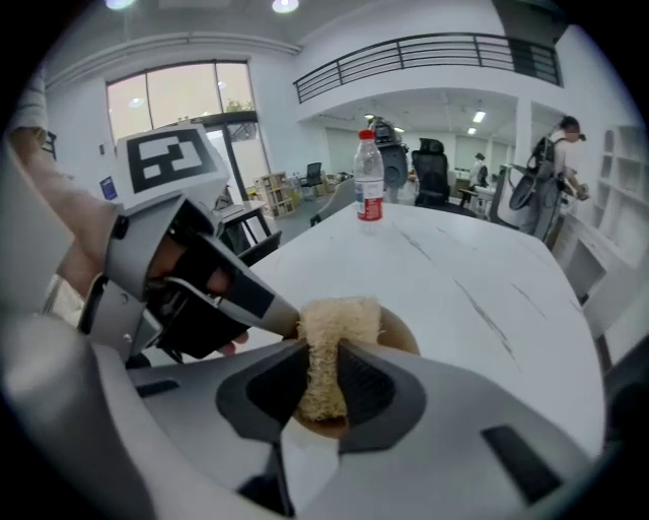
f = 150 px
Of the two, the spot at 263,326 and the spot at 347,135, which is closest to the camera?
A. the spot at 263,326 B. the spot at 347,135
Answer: A
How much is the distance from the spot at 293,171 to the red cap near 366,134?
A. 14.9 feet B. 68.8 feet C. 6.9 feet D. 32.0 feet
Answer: A
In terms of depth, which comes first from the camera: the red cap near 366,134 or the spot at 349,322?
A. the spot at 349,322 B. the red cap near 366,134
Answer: A
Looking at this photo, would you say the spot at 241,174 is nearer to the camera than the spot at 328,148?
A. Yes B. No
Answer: A
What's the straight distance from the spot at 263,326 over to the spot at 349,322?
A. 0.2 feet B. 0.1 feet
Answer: A
